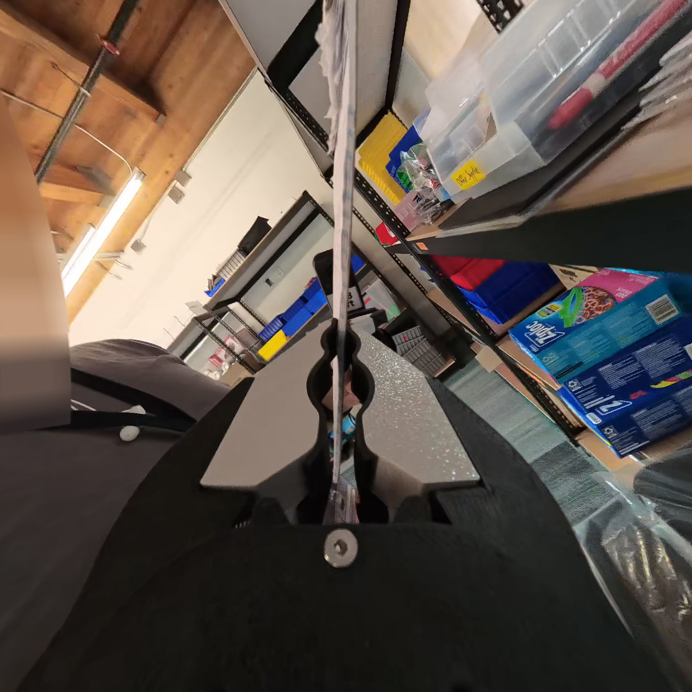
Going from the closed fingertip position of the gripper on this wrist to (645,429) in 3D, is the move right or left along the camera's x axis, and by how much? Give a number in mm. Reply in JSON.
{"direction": "right", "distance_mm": 511}

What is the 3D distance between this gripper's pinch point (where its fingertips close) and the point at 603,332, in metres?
0.521

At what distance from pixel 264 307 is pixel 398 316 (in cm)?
143.1

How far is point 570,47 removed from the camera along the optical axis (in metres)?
0.221

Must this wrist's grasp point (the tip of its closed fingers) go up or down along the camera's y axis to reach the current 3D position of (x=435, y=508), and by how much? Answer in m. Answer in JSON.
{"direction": "down", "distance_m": 0.047}

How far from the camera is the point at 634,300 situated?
0.443 m

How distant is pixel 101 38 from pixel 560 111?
2.464 metres

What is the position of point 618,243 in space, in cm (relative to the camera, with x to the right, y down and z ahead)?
(16.9, -6.4, 18.1)

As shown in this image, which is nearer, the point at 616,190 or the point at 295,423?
the point at 295,423

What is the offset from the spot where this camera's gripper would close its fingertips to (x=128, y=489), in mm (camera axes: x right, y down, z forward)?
(-161, 121, 64)

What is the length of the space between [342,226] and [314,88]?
1.326 meters

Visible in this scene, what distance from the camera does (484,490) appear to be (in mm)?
63

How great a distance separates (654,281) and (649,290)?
1.4 cm

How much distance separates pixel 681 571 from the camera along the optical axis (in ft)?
1.220

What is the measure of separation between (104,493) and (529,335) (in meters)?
0.634

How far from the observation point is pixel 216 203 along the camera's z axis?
105.50 inches

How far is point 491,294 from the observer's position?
3.620ft

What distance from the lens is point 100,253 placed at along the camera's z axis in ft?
8.761

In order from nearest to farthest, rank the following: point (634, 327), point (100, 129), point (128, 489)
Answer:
point (128, 489)
point (634, 327)
point (100, 129)

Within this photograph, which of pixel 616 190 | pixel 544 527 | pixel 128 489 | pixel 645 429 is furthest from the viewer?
pixel 645 429

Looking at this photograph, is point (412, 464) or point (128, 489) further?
point (128, 489)

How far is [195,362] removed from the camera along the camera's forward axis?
3.200 m

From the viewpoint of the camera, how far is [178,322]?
2.499 meters

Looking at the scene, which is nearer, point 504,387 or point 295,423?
point 295,423

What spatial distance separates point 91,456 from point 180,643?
0.260 m

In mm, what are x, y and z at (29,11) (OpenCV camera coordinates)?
(-1760, -1858, 1612)

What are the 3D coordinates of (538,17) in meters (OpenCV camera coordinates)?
(0.142, -0.243, 0.215)
